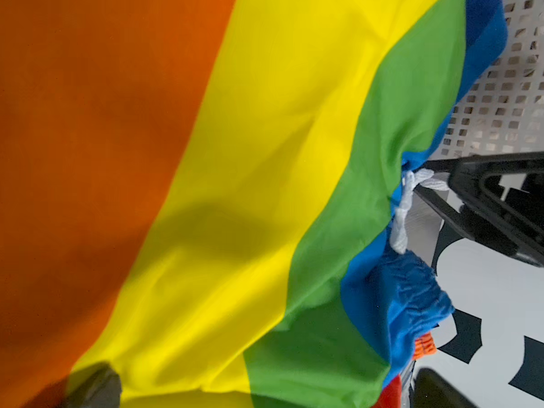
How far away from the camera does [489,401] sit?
0.605 metres

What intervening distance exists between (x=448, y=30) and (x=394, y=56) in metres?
0.032

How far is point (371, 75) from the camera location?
0.110 meters

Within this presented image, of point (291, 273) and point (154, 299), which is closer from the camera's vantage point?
point (154, 299)

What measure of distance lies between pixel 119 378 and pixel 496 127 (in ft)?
1.188

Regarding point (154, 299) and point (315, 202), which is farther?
point (315, 202)

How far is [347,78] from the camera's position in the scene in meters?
0.101

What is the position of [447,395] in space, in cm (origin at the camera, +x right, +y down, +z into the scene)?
(4.6, 4.7, 7.9)

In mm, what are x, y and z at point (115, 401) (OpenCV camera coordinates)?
(-50, 58, 91)

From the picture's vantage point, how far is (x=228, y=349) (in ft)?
0.358

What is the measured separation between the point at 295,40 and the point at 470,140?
0.313 meters

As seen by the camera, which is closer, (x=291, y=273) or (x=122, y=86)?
(x=122, y=86)

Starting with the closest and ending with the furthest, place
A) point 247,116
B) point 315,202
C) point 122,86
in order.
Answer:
point 122,86 → point 247,116 → point 315,202

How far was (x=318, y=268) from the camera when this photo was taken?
0.416ft

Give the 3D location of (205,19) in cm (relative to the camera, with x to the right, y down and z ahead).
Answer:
(-1.5, -3.9, 7.0)

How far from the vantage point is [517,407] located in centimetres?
57.7

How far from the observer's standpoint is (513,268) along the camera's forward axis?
564 mm

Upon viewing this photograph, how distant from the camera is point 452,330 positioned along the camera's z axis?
634 mm

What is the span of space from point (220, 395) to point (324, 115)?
0.106 meters

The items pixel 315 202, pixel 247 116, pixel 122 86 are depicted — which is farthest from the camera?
pixel 315 202

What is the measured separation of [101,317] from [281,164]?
68 mm

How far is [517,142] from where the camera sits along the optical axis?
29.3 centimetres

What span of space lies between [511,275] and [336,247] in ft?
1.981
